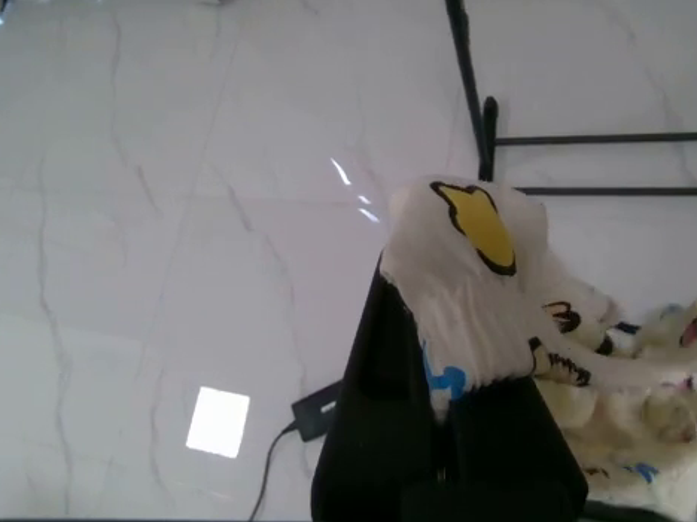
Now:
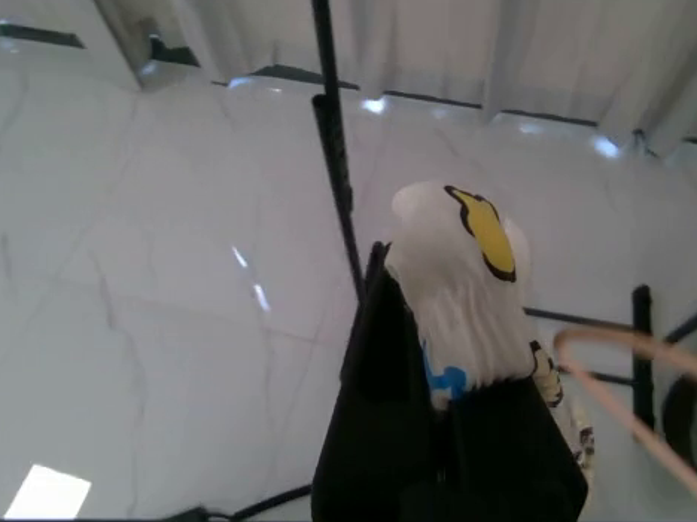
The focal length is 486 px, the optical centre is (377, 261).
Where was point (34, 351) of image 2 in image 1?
[189, 261]
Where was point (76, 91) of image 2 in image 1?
[162, 21]
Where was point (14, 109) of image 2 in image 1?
[114, 52]
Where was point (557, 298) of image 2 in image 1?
out of view
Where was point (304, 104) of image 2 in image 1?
out of view
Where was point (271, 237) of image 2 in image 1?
[377, 116]
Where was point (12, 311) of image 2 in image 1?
[162, 230]
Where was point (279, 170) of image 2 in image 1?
[371, 49]
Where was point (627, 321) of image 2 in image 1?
out of view
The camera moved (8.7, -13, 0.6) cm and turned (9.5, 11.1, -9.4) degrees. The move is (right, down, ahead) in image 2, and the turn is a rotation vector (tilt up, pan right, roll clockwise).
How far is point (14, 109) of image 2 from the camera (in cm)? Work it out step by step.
Same point in image 1: (114, 52)
Lens distortion: too large to triangulate
Depth ≈ 168.5 cm
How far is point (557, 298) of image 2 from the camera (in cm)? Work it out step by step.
Same point in image 1: out of view, so can't triangulate
Depth ≈ 129.7 cm
